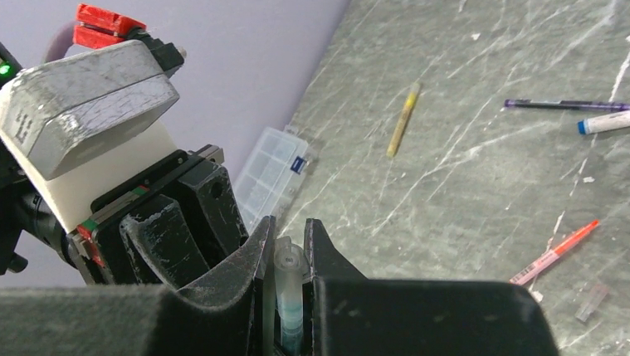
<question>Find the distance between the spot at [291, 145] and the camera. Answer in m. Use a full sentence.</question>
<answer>From where the picture was taken, the spot at [291, 145] is about 0.627 meters away.</answer>
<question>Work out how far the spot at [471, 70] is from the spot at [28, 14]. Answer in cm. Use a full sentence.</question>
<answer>From the spot at [471, 70] to the spot at [28, 14] it is 59.4 centimeters.</answer>
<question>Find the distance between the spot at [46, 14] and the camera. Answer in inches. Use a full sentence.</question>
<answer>From the viewpoint of this photo, the spot at [46, 14] is 18.8 inches away.</answer>
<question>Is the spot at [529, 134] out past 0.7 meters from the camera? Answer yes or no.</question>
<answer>no</answer>
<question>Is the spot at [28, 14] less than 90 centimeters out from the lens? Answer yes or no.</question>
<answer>yes</answer>
